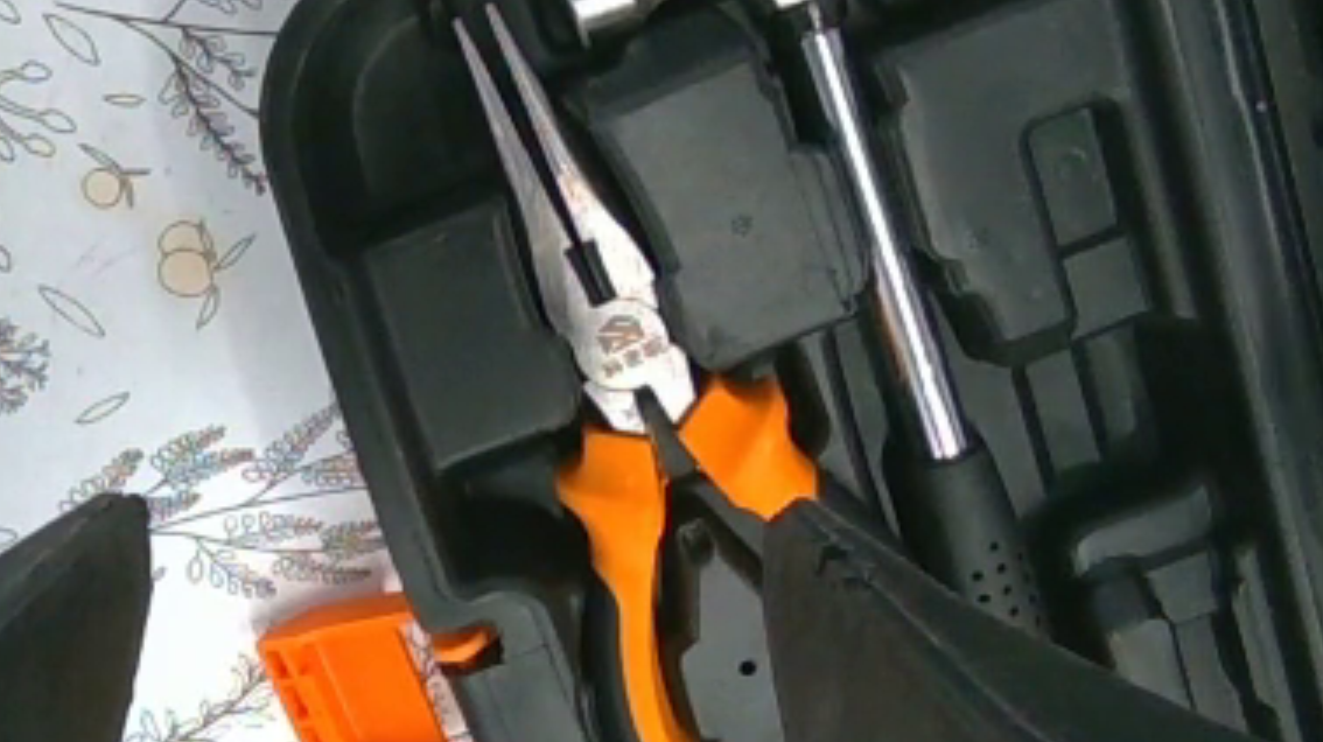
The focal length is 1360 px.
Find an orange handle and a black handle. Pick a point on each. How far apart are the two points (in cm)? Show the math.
Orange handle: pixel (736, 435), depth ≈ 22.3 cm
Black handle: pixel (953, 505), depth ≈ 23.4 cm
Gap across the image ≈ 4.2 cm
Depth gap = 23.4 − 22.3 = 1.1 cm
Distance = √(gap across the image² + depth gap²) = √(4.2² + 1.1²) = 4.3 cm
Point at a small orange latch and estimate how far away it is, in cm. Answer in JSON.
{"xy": [341, 663], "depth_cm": 25.3}
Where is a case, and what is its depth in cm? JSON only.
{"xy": [1142, 180], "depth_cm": 21.9}
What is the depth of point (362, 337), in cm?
21.1
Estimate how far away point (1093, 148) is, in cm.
22.0
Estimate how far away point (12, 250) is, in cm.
23.8
